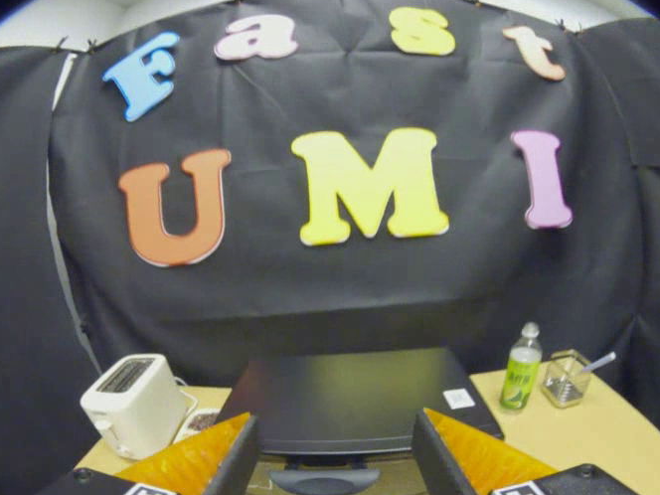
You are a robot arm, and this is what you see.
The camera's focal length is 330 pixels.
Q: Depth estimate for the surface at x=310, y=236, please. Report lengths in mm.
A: 748 millimeters
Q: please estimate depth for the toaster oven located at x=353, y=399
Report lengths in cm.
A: 34.0 centimeters
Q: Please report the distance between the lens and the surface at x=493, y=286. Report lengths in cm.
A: 73.5 centimeters
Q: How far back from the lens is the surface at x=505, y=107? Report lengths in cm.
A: 71.2 centimeters
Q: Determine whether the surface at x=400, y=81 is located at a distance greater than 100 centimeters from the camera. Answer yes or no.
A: no
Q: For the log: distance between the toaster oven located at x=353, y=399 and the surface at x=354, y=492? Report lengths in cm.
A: 13.2 centimeters
